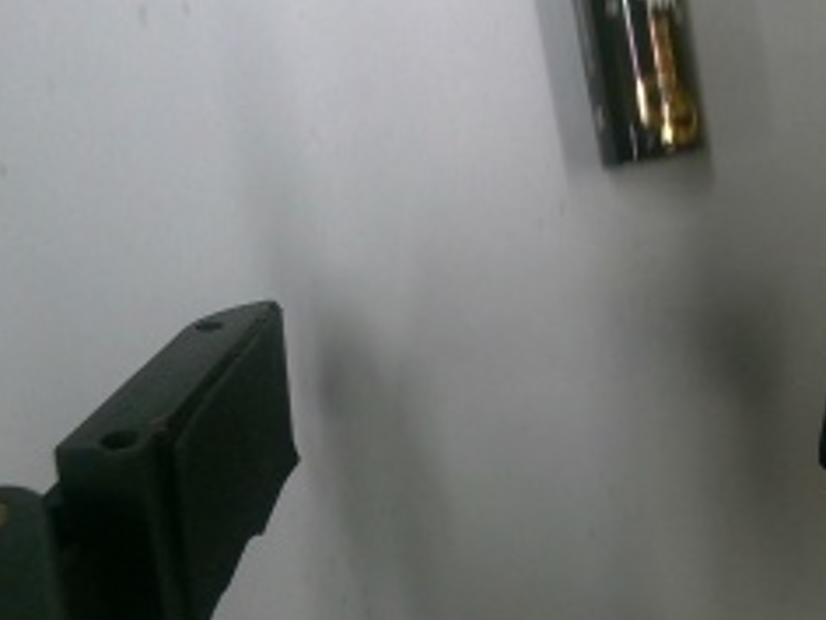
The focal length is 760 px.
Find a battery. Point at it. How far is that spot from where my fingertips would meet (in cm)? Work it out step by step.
Where the fingertips would meet: at (555, 373), depth ≈ 11.2 cm
Battery: at (642, 43), depth ≈ 9.3 cm
Ahead = object depth − fingertip depth = 9.3 − 11.2 = -1.9 cm
Right of the fingertips ≈ 0.9 cm
Down from the fingertips ≈ -4.2 cm
Distance = √(ahead² + right² + down²) = √((-1.9)² + 0.9² + (-4.2)²) = 4.7 cm
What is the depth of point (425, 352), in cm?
11.4
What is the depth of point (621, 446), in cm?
11.7
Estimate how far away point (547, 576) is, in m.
0.120
